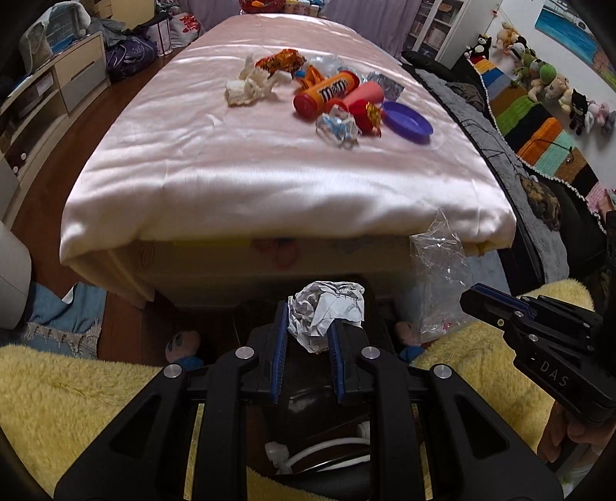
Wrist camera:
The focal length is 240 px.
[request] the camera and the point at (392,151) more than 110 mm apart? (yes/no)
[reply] yes
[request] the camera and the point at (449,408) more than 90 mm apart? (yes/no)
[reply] no
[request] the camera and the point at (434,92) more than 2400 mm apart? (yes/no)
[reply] no
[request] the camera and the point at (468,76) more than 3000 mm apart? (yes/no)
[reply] no
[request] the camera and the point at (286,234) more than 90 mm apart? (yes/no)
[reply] yes
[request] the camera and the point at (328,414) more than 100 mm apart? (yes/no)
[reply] yes
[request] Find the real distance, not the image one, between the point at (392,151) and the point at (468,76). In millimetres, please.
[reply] 1890
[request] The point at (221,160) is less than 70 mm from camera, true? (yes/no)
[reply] no
